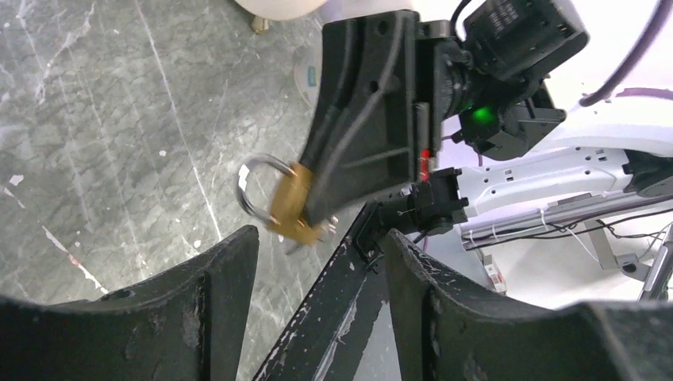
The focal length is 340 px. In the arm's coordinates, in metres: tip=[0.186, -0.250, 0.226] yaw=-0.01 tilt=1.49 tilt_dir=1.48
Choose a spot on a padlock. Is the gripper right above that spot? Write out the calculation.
Padlock: at (292, 208)
Going straight down, the gripper lands at: (134, 309)
Error right in the image ≈ -0.001 m
Error up in the image ≈ 0.020 m
Image right, in the arm's axes = (cos(yaw), sin(yaw)) = (cos(-0.01), sin(-0.01)) = (1.000, -0.010)
Image up, in the arm's axes = (-sin(yaw), cos(yaw)) = (0.010, 1.000)
Move = error right * image right + error up * image up = -0.001 * (1.000, -0.010) + 0.020 * (0.010, 1.000) = (-0.001, 0.020) m
New position = tip + move = (0.186, -0.250) + (-0.001, 0.020) = (0.185, -0.230) m
Length of the move = sqrt((-0.001)^2 + 0.020^2) = 0.02002 m
Lined up (within 0.02 m)? 0.02002 >= 0.02, so no
